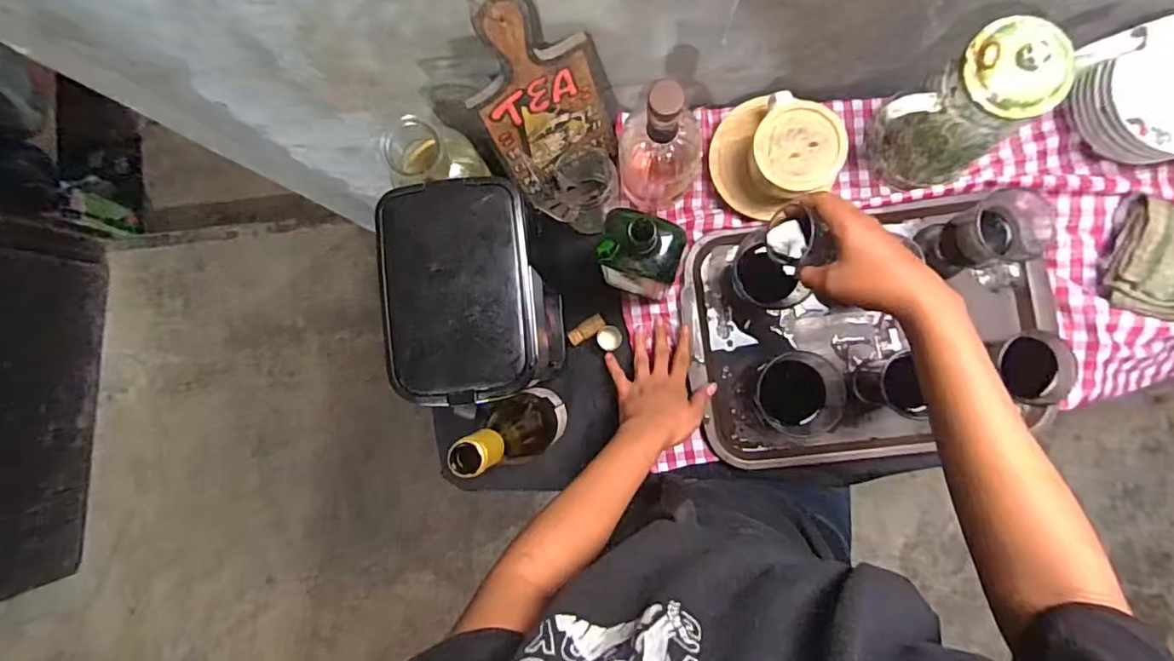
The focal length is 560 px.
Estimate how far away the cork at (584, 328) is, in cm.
72.6
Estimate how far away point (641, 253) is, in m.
0.586
